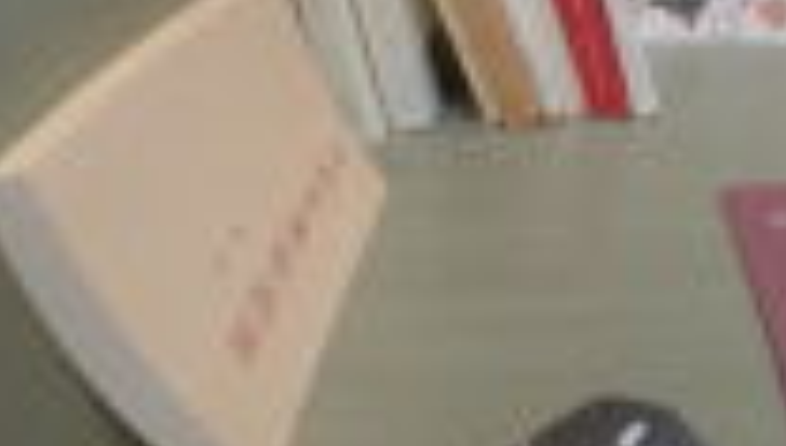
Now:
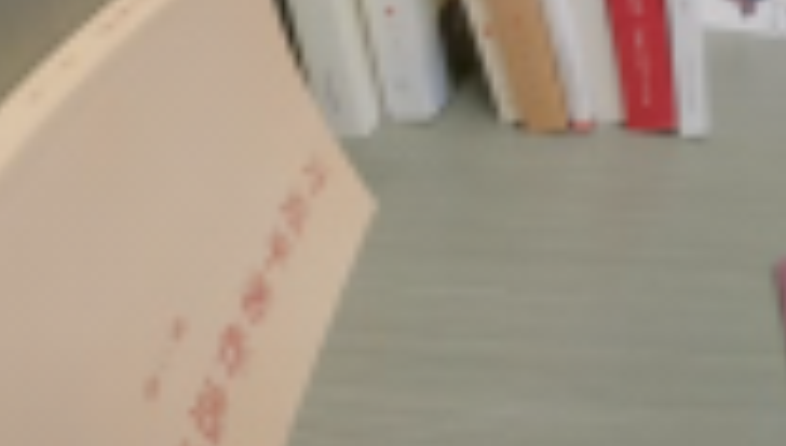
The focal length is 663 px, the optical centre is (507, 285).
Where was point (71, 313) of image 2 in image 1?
[166, 192]
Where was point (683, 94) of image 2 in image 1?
[631, 81]
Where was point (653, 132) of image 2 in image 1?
[612, 117]
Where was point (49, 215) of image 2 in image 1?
[154, 121]
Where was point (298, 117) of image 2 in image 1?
[322, 109]
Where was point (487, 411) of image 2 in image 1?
[487, 308]
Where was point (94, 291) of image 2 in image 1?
[182, 183]
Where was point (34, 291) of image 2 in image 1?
[142, 166]
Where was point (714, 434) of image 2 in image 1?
[676, 305]
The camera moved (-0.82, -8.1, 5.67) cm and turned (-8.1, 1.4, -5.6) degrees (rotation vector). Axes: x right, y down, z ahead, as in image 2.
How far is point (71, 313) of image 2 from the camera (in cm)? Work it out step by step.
Match in image 1: (166, 192)
Lens distortion: too large to triangulate
Depth ≈ 14.4 cm
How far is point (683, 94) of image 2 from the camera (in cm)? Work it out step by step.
Match in image 1: (631, 81)
Lens distortion: too large to triangulate
Depth ≈ 33.9 cm
